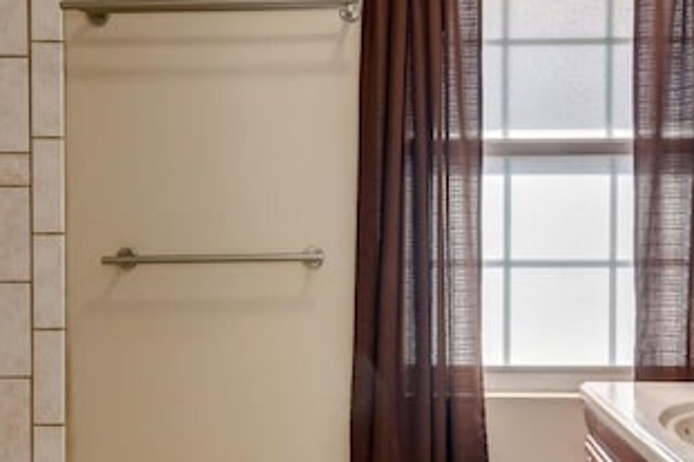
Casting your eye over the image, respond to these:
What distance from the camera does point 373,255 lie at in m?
1.87

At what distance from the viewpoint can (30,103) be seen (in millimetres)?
2000

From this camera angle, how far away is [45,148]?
1999 mm

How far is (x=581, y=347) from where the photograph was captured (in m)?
2.00

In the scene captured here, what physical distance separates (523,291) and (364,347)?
1.49ft

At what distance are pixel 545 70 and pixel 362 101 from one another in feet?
1.59

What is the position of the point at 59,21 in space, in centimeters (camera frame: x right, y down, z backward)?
(-71, -52, -200)

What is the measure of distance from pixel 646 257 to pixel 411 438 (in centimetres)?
71

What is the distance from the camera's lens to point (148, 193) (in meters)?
2.00

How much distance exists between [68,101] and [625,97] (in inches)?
55.5

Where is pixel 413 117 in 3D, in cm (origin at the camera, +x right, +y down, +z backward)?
(16, -27, -187)

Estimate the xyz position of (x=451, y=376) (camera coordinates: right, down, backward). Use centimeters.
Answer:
(25, 35, -185)

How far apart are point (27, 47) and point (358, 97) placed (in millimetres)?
831

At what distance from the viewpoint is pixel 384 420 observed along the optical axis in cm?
185

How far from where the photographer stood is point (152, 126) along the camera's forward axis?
2.00 meters

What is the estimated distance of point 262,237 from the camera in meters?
1.98

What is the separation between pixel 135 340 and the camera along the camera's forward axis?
200cm

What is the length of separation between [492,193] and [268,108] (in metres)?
0.61
